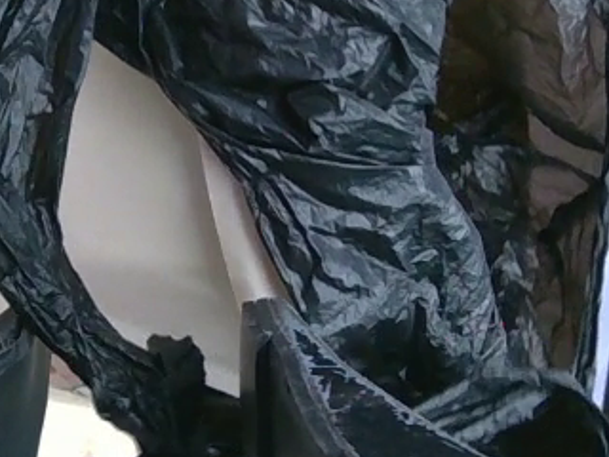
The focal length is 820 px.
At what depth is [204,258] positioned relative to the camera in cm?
16.8

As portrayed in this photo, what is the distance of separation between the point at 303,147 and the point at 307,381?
0.06 metres

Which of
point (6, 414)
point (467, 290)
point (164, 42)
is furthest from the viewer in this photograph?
point (467, 290)

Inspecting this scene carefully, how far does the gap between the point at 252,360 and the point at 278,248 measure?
0.03 metres

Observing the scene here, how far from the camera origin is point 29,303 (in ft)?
0.41

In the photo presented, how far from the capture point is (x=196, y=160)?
0.16 m

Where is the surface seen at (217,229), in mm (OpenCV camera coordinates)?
(-17, 0, 160)

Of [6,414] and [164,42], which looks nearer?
[6,414]

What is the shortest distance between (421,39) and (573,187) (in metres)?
0.12

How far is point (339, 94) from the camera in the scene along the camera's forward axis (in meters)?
0.15

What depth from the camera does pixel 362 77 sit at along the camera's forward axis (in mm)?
153

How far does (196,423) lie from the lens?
0.14 metres

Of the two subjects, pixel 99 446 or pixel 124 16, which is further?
pixel 99 446

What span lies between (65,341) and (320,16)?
73 mm

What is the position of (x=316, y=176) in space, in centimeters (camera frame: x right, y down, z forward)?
(0.2, -1.0, 15.4)

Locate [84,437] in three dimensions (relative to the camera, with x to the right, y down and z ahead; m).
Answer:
(-0.127, 0.120, 0.466)

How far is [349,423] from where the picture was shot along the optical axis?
0.304 feet

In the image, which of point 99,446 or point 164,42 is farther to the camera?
point 99,446

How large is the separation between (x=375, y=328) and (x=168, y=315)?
0.149ft

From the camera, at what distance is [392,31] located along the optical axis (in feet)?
0.51

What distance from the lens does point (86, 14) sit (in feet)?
0.40

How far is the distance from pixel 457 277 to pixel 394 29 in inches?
2.08

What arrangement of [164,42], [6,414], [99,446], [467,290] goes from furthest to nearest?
[99,446], [467,290], [164,42], [6,414]
